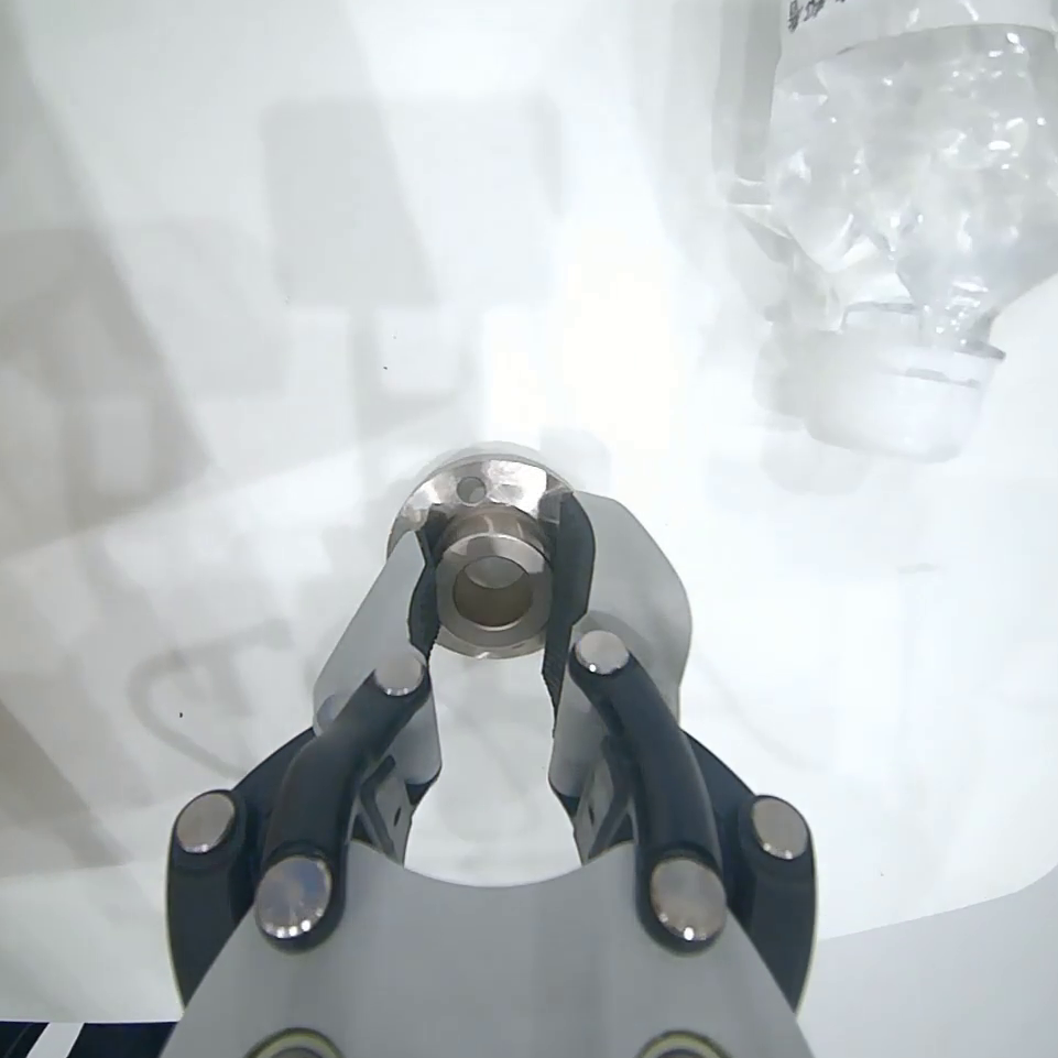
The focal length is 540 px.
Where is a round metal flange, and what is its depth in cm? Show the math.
Pixel: (487, 509)
Edges: (456, 651), (490, 452)
Apparent size = sqrt((490 - 456)^2 + (651 - 452)^2) = 202 px
Physical size: about 5.0 cm
Depth = focal length * physical size / apparent size = 540 * 5.0 / 202 = 13.4 cm
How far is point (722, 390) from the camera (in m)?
0.14
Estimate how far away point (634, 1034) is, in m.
0.05
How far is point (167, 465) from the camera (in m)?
0.15
